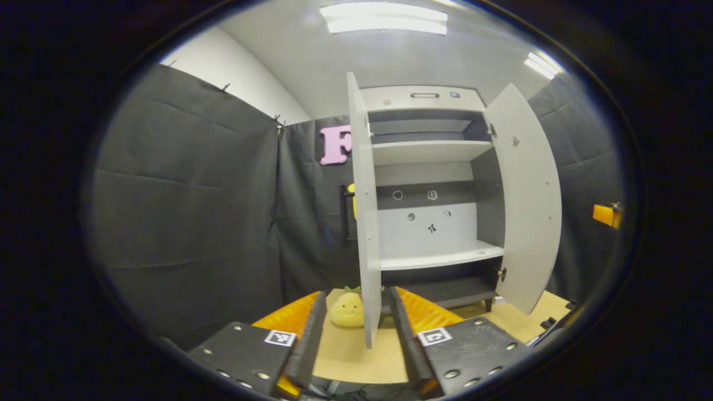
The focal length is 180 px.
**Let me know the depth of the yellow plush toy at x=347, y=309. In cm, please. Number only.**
32.7

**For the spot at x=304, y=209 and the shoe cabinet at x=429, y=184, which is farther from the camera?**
spot at x=304, y=209

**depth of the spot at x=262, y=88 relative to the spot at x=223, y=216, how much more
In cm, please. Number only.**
31.8

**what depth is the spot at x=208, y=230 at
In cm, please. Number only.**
30.8

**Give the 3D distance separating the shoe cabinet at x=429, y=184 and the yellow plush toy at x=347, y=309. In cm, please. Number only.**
36.0

